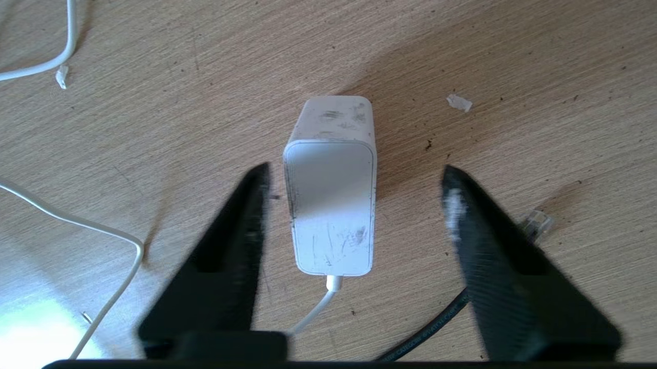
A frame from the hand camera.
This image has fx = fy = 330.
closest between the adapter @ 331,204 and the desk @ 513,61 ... the adapter
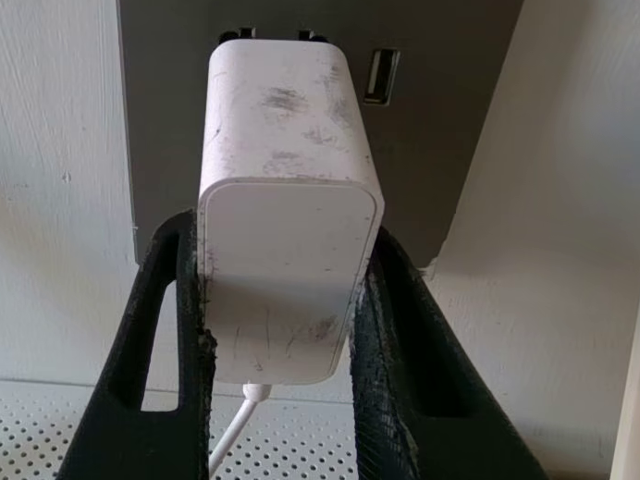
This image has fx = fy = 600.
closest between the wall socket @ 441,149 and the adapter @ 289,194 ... the adapter
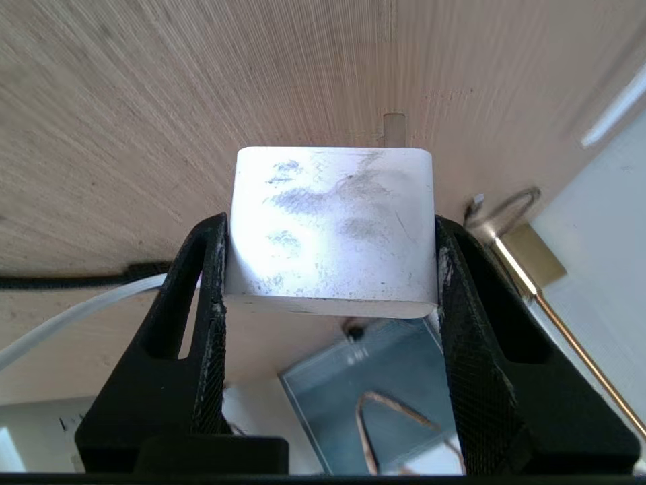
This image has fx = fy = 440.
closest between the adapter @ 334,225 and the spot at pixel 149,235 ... the adapter @ 334,225
